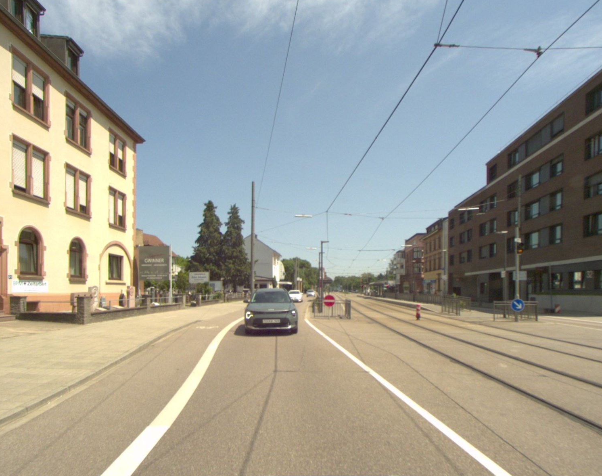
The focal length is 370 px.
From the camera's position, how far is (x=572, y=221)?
3189 centimetres

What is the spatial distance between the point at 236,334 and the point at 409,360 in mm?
6771

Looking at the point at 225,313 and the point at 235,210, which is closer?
the point at 225,313

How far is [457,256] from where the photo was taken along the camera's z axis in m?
59.0

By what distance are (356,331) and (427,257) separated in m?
67.3

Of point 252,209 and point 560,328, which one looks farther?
point 252,209

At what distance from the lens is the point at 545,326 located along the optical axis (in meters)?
17.0

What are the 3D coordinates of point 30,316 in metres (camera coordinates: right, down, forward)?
(-10.25, 2.93, 12.71)

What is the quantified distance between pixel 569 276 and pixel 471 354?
28332mm

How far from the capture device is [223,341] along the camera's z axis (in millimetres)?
11139

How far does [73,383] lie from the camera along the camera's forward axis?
576cm

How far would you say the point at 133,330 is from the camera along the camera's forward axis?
12640 mm

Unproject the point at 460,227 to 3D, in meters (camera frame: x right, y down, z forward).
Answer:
(23.60, -1.08, 58.62)

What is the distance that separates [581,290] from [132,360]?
33.8m

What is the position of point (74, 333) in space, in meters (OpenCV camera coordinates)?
(-7.39, 3.08, 11.01)

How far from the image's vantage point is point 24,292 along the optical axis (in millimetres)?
13576

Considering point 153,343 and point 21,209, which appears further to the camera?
point 21,209

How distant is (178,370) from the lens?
23.4 ft

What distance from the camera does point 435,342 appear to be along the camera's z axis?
11641mm

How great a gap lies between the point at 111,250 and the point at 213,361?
51.4ft

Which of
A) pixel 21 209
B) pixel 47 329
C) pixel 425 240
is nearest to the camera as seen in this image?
pixel 47 329

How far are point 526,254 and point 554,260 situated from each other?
4882 millimetres

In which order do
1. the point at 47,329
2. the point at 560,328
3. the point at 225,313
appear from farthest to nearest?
1. the point at 225,313
2. the point at 560,328
3. the point at 47,329
